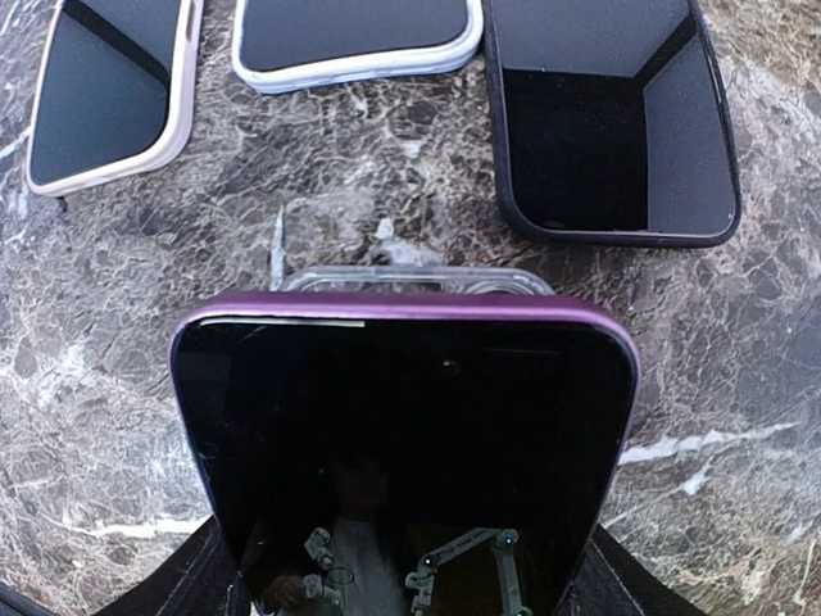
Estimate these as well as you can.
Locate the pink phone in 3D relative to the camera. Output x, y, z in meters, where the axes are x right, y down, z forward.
[0.001, 0.022, 0.065]
